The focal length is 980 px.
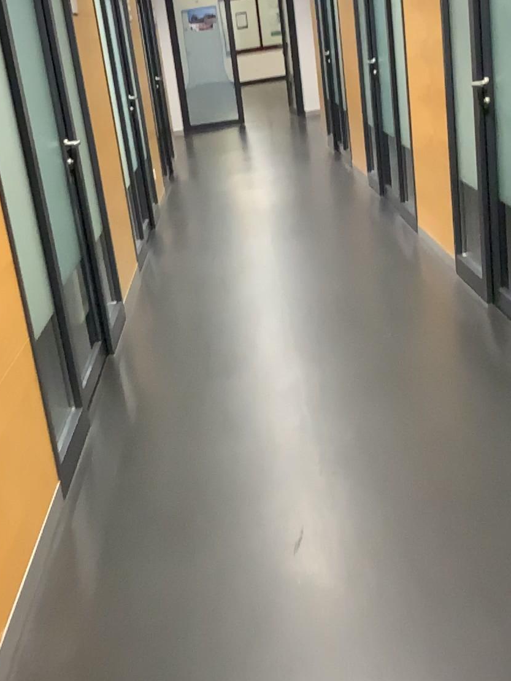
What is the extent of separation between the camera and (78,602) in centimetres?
260

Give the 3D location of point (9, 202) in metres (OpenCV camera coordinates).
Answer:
(-0.77, -0.43, 3.03)

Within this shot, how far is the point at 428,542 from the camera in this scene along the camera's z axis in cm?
270

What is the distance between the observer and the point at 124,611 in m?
2.54

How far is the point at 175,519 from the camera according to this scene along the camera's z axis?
9.87ft

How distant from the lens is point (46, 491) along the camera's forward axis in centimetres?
302

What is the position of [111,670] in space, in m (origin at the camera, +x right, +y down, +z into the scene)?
(-0.34, 0.78, 2.30)

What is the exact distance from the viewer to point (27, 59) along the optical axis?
3.42m

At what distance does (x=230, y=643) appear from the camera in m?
2.36

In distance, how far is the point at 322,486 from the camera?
3.11 meters

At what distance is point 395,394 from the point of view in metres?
3.78

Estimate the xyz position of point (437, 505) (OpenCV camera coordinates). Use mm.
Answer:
(536, 486, 2903)
